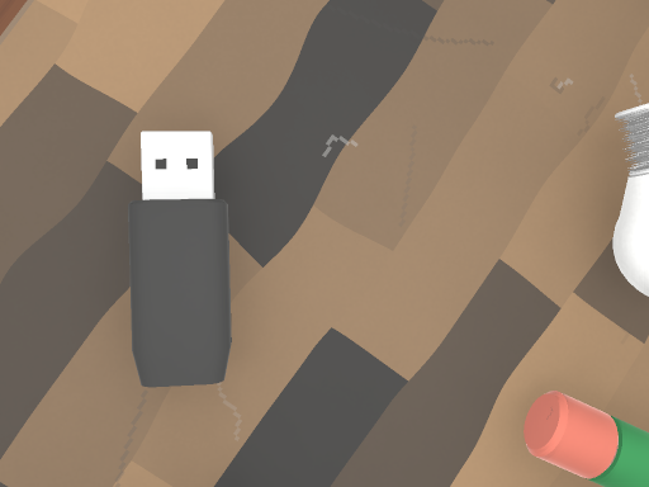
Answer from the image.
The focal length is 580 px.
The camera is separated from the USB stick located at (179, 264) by 9.9 cm.
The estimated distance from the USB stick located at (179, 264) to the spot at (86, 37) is 4.6 cm.
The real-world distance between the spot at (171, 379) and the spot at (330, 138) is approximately 5.2 cm.
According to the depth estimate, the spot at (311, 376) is 11.2 cm from the camera.
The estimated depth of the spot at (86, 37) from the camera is 10.6 cm.
